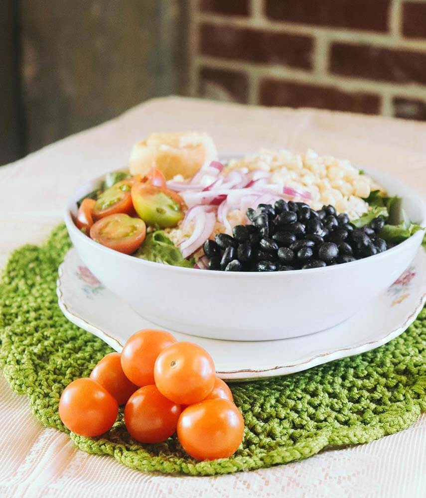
Input: How far into the scene is the red brick at x=316, y=96, counting from the camera?
Output: Roughly 140.8 cm.
Input: Give the true size of the red brick at x=316, y=96 along its longest axis.
Output: Roughly 16.6 cm.
Input: I'd like to know the distance between the green lettuce leaf at x=162, y=251 and the sliced red onion at x=199, y=233.
Output: They're about 2.4 cm apart.
